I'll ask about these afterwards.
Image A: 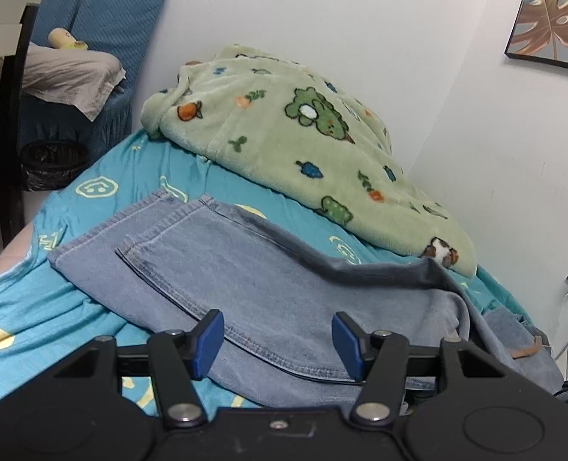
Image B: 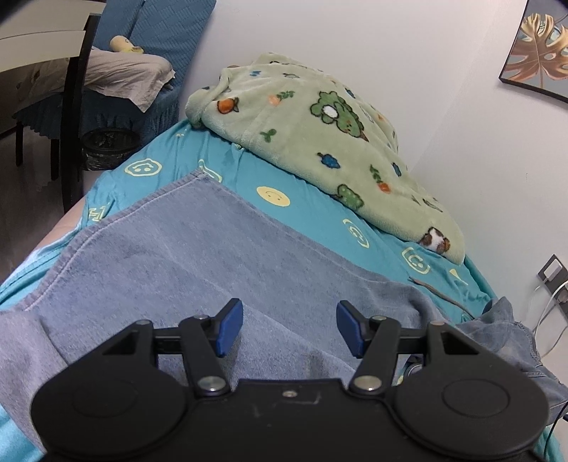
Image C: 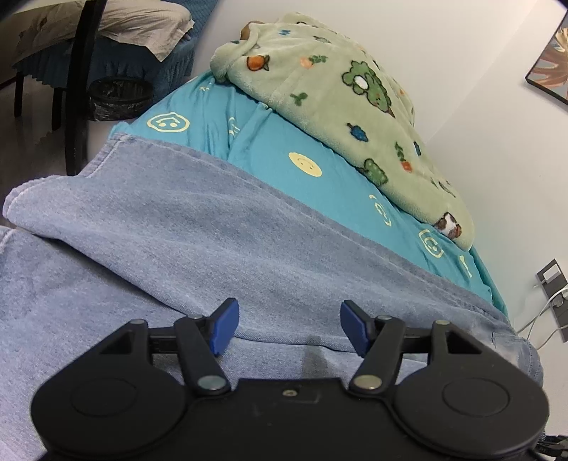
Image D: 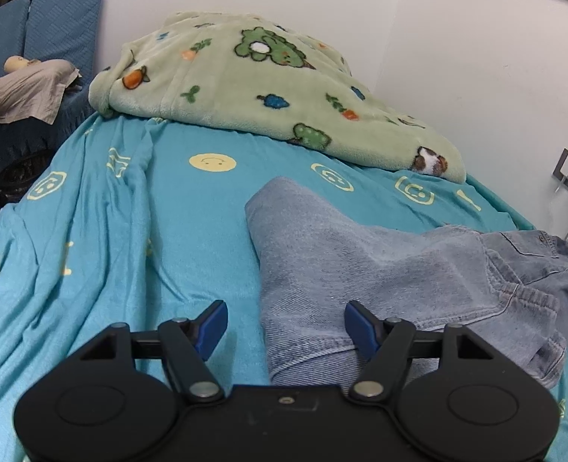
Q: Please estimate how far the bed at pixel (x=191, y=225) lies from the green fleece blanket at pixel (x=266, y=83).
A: Estimated: 0.391 m.
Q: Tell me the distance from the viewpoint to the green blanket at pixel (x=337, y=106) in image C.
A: Roughly 0.570 m from the viewpoint.
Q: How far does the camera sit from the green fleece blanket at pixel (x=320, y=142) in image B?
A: 0.634 m or so.
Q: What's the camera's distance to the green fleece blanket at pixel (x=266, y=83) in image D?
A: Roughly 0.515 m from the viewpoint.
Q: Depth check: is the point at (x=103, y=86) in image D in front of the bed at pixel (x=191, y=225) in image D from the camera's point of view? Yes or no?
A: No
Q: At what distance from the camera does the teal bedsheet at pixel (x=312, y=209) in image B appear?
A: Its depth is about 0.528 m.
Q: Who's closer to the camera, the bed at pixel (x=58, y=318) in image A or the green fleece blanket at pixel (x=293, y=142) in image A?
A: Pretty sure it's the bed.
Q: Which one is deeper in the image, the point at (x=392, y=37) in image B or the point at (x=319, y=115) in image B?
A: The point at (x=392, y=37) in image B, I'd say.
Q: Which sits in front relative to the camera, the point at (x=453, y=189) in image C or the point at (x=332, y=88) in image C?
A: That's the point at (x=332, y=88) in image C.
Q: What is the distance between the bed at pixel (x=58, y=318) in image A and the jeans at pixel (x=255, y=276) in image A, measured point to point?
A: Close to 0.234 m.
